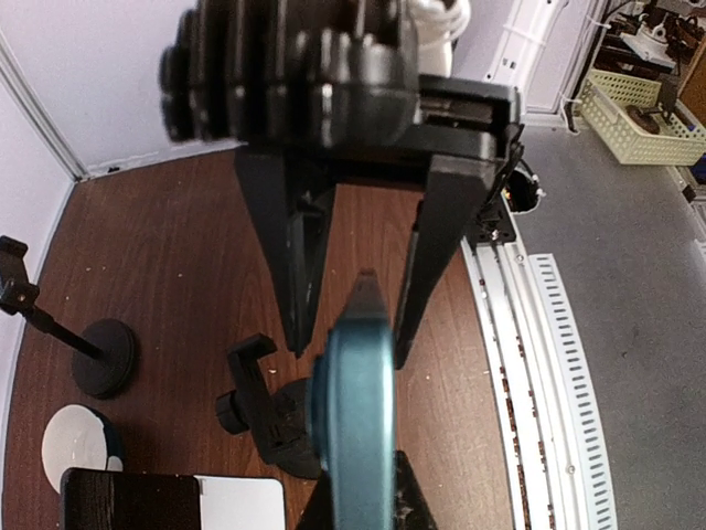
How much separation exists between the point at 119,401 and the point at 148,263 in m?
0.205

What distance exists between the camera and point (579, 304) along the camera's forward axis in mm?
430

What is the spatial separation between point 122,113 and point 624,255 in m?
0.894

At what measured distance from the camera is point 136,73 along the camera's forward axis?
49.2 centimetres

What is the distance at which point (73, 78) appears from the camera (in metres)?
0.461

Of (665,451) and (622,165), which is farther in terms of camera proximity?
(622,165)

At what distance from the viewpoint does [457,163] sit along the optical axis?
4.18 inches

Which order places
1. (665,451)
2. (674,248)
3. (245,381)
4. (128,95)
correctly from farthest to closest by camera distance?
(128,95) > (674,248) > (665,451) > (245,381)

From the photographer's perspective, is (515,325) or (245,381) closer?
(245,381)

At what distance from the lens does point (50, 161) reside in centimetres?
54.1

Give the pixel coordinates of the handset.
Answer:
(353, 420)

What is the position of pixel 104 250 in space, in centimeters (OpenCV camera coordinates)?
(-41.9, -4.2, 50.3)

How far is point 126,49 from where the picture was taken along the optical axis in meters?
0.448

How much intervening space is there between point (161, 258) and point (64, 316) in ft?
0.640

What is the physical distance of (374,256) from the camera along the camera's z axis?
47.8 centimetres

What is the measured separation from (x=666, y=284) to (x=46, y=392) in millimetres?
940

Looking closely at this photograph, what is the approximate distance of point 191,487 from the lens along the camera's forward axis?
0.267 metres

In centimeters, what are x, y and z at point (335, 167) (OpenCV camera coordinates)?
(-1.0, -4.1, 13.5)
